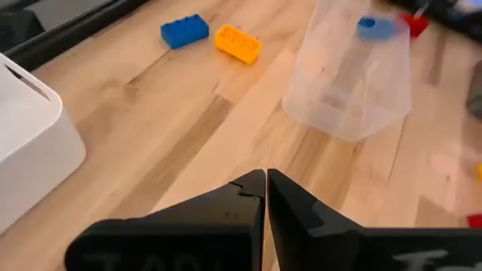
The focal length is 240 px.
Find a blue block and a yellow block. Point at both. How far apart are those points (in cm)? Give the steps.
Blue block: pixel (181, 32), depth ≈ 35.6 cm
Yellow block: pixel (233, 41), depth ≈ 36.5 cm
Gap in the image plane ≈ 7.6 cm
Depth gap = 36.5 − 35.6 = 0.9 cm
Distance = √(gap in the image plane² + depth gap²) = √(7.6² + 0.9²) = 7.7 cm
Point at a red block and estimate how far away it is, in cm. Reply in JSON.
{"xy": [417, 22], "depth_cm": 48.1}
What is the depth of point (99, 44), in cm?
34.0
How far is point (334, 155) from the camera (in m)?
0.322
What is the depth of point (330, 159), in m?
0.319
